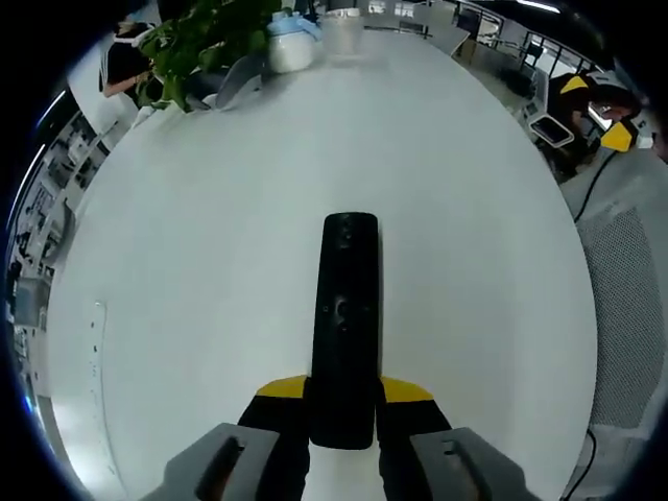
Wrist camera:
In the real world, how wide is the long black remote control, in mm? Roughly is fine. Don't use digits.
Thirty-seven millimetres

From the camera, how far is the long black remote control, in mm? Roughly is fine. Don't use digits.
One hundred thirteen millimetres

